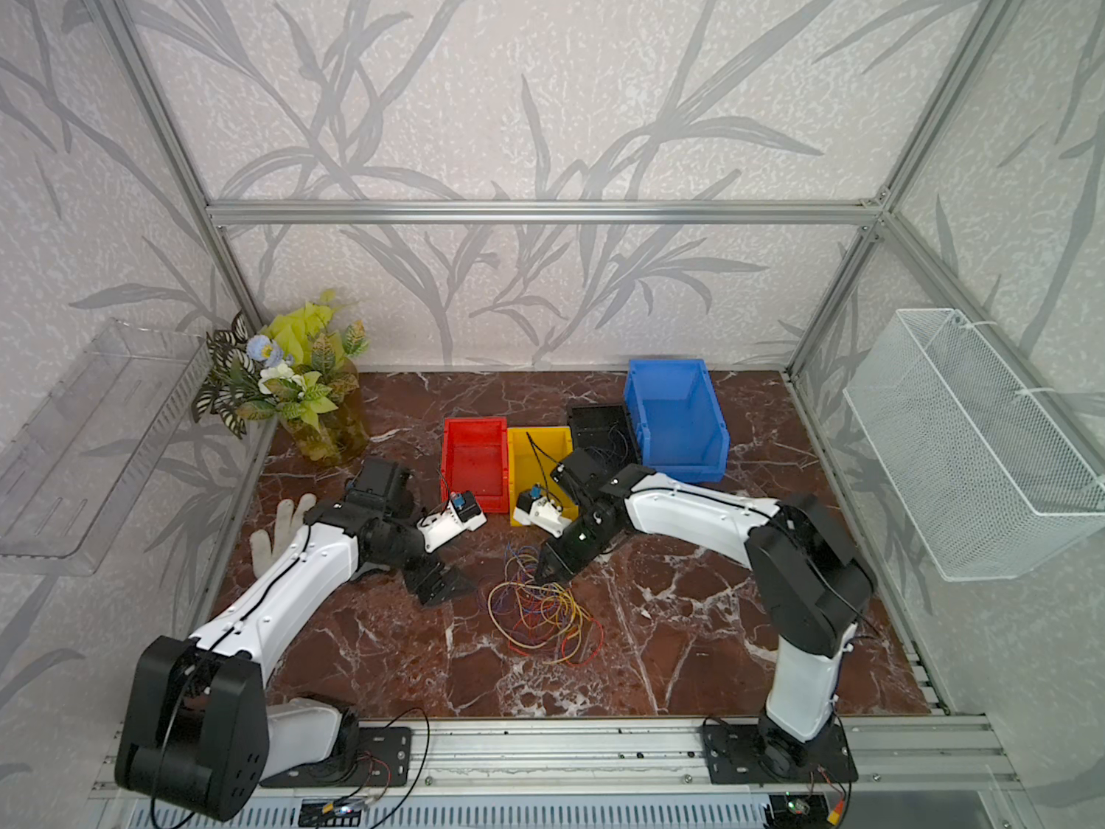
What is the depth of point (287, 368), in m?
0.91
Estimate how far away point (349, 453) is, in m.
1.08
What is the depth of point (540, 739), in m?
0.78
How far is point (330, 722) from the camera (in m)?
0.63
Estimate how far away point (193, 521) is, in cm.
95.7
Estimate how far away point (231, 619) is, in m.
0.46
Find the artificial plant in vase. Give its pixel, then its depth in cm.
(295, 369), 91.3 cm
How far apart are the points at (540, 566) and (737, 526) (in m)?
0.38
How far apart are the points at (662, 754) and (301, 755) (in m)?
0.48
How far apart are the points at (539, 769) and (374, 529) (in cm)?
41.9
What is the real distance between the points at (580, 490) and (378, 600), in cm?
40.4
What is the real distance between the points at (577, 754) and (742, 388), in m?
0.81
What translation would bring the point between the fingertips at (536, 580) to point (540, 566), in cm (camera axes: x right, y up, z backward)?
0.6, 2.9, 2.0
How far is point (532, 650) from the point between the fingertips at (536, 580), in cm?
10.4
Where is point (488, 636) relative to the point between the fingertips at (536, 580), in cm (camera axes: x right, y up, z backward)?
-7.6, -8.4, 1.0
